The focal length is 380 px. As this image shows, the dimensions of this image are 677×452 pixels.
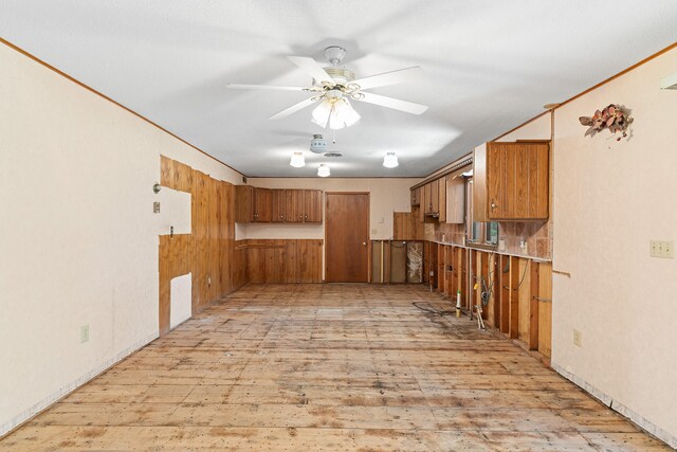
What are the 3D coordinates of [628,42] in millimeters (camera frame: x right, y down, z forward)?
(1597, -1007, 2111)

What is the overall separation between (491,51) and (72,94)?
9.41ft

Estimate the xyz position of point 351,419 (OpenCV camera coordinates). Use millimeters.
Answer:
(84, 1231, 2441)

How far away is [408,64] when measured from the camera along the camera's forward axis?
2410 mm

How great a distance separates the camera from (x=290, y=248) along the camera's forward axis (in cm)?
795

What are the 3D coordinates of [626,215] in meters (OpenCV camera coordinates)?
(1.86, -0.07, 2.48)

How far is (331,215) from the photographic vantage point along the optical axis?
8016 millimetres

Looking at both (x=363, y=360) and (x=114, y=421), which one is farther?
(x=363, y=360)

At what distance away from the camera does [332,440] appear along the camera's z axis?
86.7 inches

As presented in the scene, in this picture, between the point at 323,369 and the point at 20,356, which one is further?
the point at 323,369

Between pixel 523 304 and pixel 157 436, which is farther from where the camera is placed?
pixel 523 304

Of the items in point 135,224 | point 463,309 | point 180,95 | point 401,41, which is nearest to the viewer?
point 401,41

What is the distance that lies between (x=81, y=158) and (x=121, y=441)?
200cm

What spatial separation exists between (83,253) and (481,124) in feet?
12.1

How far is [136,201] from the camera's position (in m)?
3.63

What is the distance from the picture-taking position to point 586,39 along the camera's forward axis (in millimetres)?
2080

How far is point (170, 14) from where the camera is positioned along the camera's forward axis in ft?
6.14

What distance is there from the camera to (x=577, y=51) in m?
2.23

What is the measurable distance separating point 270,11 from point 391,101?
0.93 metres

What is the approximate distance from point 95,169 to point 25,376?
5.02 ft

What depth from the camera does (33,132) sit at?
7.97ft

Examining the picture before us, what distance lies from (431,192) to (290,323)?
3.38 m

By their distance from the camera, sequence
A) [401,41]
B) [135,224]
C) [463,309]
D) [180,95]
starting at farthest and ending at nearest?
1. [463,309]
2. [135,224]
3. [180,95]
4. [401,41]
